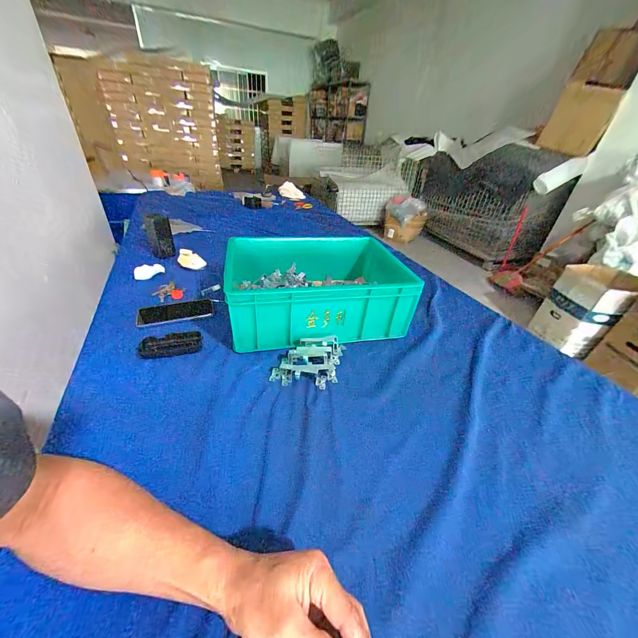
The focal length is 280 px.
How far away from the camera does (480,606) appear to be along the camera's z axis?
0.958ft

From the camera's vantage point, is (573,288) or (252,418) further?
(573,288)

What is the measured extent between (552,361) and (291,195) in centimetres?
161.8

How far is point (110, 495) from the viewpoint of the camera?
288 mm

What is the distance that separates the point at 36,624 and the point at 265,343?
419mm

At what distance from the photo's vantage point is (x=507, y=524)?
0.351 metres

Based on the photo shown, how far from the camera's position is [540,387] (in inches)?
21.72

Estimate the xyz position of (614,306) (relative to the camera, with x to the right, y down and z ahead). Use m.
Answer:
(1.637, -0.070, 1.525)

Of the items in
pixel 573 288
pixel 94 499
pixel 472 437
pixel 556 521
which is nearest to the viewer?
pixel 94 499

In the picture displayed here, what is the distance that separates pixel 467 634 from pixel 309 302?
0.465 metres

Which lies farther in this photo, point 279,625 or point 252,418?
point 252,418

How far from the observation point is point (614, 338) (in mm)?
1521

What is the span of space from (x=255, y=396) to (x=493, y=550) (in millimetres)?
396

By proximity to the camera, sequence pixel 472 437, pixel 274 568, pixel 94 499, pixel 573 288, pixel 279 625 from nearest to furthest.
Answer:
pixel 279 625 < pixel 274 568 < pixel 94 499 < pixel 472 437 < pixel 573 288

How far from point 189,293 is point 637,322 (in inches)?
84.32

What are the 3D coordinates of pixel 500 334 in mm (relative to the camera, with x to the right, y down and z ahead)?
(450, 39, 684)

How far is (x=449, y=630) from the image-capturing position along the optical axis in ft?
0.913

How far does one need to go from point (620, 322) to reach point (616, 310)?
2.77 inches

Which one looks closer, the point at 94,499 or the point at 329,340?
the point at 94,499

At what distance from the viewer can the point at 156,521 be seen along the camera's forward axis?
11.02 inches

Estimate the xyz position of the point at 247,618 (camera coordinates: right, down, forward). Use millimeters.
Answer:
(-57, 239, 219)

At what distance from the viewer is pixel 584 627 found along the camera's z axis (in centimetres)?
27.9

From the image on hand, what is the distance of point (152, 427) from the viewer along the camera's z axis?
453 mm
